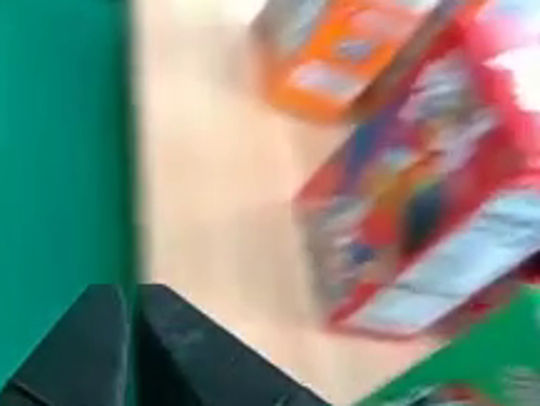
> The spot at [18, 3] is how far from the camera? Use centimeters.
45.3
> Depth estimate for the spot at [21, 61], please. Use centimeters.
42.6
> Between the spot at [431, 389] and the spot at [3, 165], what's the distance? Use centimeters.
22.2
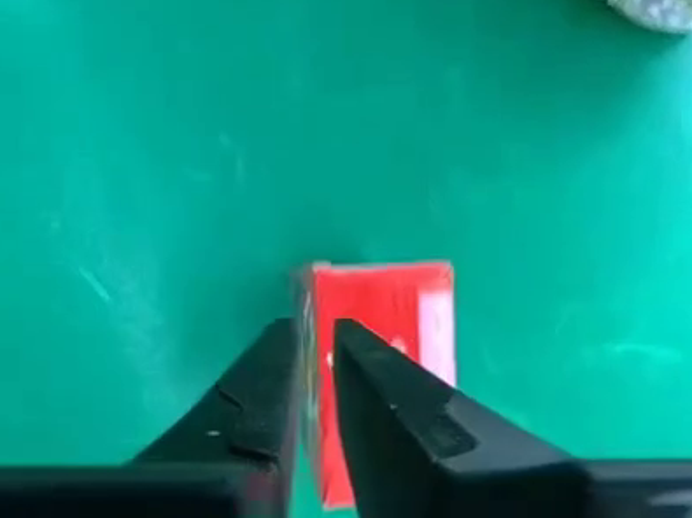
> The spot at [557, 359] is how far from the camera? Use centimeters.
30.9
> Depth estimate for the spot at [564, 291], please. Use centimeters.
31.0
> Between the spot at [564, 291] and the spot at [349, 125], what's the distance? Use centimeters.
14.0
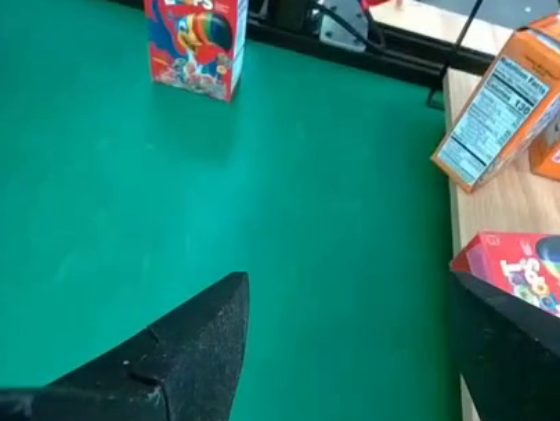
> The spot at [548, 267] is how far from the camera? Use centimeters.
25.1
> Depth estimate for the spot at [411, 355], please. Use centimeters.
30.0
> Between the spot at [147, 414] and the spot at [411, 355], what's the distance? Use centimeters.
27.7
